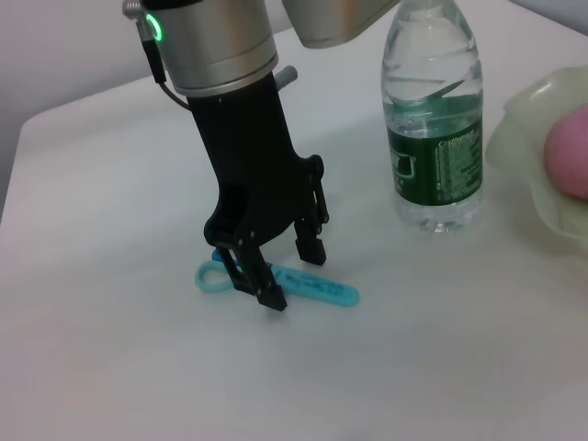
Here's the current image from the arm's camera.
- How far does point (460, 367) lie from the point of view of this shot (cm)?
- 30.5 cm
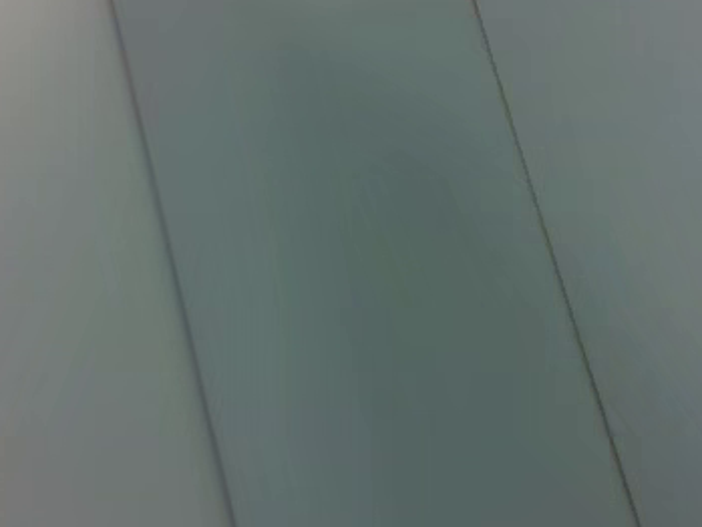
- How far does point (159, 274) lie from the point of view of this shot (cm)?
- 94.2 cm
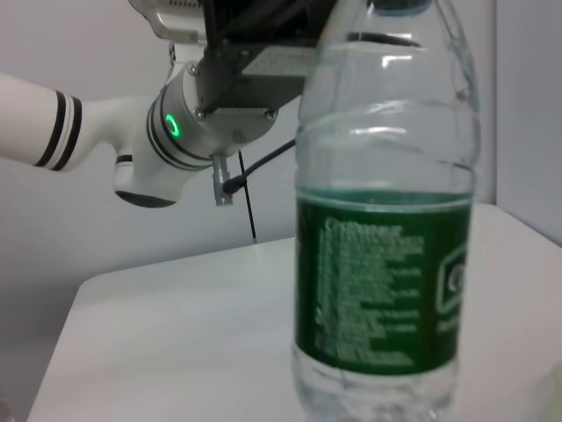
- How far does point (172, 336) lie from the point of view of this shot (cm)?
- 56.7 cm
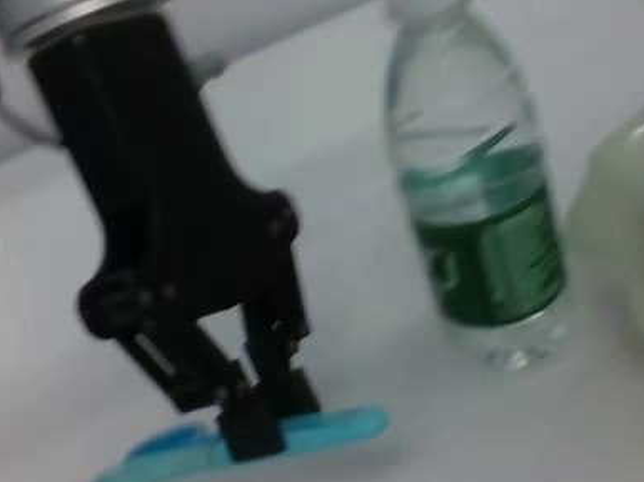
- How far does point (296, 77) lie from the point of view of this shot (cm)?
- 74.5 cm
